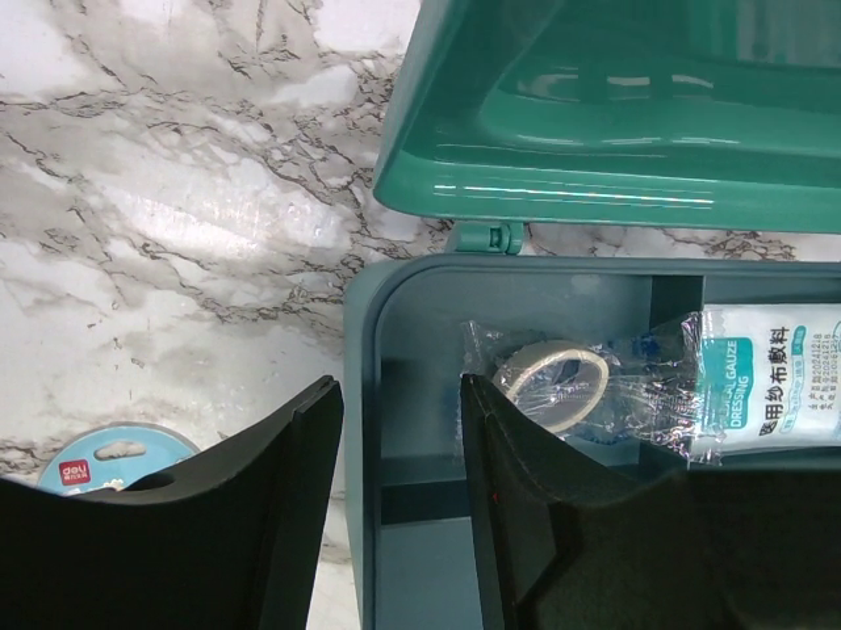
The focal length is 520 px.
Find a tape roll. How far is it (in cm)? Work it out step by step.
Position in the image: (527, 379)
Endpoints: (524, 347), (590, 413)
Span in pixels = √((590 − 524)² + (413 − 347)²) = 93 px
Actual span ≈ 3.0 cm
Distance from the camera = focal length × actual span ÷ span in pixels = 520 × 3.0 ÷ 93 = 16.8 cm
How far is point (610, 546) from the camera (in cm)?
4.3
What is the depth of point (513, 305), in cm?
16.1
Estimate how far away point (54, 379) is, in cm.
23.5
